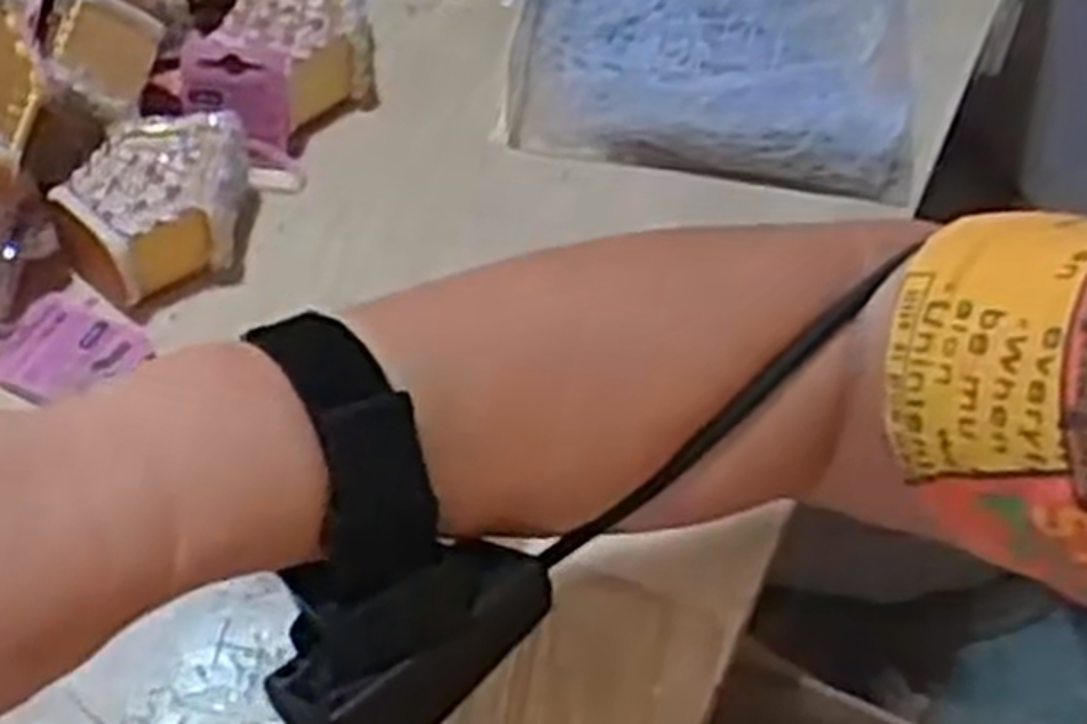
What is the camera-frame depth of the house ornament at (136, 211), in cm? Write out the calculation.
Opposite edges: (48, 196), (250, 196)
True size across the view ≈ 8.4 cm
Size in the image = 250 - 48 = 202 px
Focal length ≈ 1400 px
Distance from the camera = focal length * true size / size in the image = 1400 * 8.4 / 202 = 58.2 cm
